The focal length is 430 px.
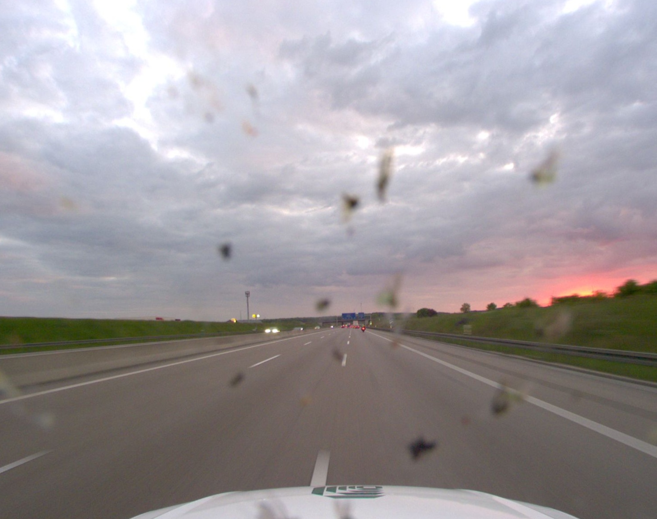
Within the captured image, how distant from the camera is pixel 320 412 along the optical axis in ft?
23.0

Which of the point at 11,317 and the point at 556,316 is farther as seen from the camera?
the point at 11,317

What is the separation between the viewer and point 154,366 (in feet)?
53.4

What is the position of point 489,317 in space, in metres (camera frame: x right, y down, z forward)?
(13.10, 4.68, 34.30)

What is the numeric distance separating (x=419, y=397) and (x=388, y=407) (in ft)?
4.32

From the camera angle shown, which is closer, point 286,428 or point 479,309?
point 286,428

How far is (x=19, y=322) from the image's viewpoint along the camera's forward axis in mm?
43981

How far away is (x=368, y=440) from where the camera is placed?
5.21 m

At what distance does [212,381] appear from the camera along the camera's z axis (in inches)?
451

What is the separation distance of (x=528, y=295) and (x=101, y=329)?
61.2m

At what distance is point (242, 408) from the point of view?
764cm

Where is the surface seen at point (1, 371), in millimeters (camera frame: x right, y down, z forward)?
(-8248, 2822, 10884)

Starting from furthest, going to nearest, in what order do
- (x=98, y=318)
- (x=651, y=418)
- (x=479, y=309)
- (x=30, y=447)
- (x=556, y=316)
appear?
(x=98, y=318)
(x=479, y=309)
(x=556, y=316)
(x=651, y=418)
(x=30, y=447)

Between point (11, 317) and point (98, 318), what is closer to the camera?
point (11, 317)

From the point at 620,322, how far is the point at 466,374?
8599mm

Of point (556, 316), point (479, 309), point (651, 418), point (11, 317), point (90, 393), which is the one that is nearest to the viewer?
point (651, 418)

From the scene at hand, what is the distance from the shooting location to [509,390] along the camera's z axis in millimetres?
8868

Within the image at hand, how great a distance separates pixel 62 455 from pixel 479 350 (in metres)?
20.2

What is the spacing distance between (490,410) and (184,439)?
16.0ft

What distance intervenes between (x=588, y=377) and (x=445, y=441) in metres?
7.70

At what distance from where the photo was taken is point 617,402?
7370 mm

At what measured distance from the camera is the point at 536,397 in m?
8.02

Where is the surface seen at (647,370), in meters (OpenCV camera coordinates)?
(8.26, 2.82, 10.64)
